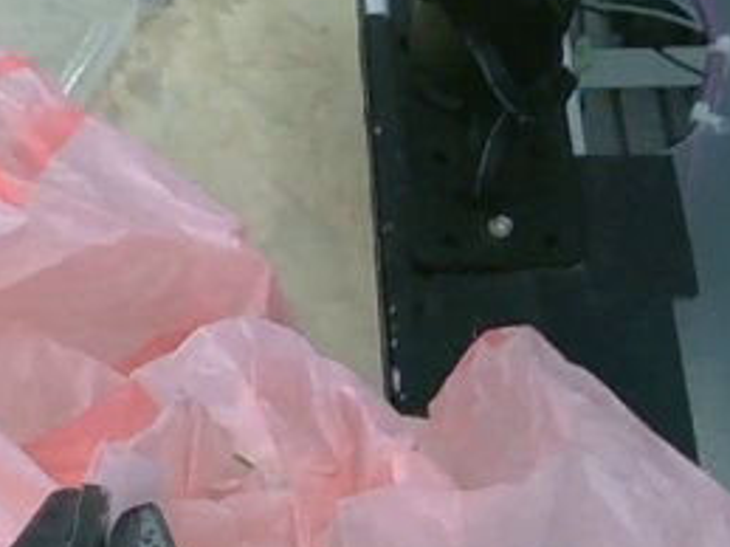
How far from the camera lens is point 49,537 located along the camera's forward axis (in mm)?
120

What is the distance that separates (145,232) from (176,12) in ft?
1.086

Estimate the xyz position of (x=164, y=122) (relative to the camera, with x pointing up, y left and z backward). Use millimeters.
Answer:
(65, 88, -523)

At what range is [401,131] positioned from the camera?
52.1cm

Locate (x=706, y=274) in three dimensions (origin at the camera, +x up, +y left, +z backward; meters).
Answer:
(-0.001, -0.133, -0.510)

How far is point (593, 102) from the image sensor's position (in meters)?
0.541

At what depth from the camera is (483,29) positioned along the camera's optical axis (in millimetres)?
447

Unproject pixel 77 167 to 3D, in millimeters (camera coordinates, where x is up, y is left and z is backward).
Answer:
(23, 62, -253)

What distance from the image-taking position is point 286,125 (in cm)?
52.9

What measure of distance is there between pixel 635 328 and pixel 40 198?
1.012 ft

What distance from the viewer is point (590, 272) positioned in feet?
1.652

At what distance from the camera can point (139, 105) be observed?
20.70 inches

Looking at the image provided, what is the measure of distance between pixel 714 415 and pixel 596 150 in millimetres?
121

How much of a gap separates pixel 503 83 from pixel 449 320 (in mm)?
93

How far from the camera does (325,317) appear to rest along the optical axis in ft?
1.613

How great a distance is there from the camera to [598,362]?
48.6 cm
